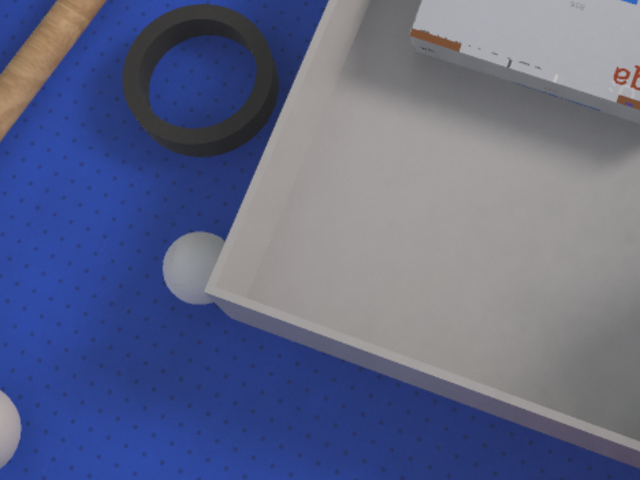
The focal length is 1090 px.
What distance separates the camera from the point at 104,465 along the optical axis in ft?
2.19

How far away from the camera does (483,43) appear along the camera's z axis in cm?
66.6

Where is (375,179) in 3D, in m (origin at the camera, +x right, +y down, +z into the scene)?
(0.035, -0.038, 0.693)

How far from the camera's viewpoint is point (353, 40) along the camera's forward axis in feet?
2.36

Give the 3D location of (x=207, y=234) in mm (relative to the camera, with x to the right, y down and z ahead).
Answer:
(-68, -3, 664)

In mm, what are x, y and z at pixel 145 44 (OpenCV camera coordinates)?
(-112, -126, 714)

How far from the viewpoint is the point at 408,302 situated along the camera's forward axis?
670 mm

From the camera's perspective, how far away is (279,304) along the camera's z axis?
0.68 meters

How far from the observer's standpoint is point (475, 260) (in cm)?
67.2

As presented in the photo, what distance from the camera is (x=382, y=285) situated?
0.68 m

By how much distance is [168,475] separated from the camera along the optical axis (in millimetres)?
663

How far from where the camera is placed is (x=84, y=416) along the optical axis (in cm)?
67.8
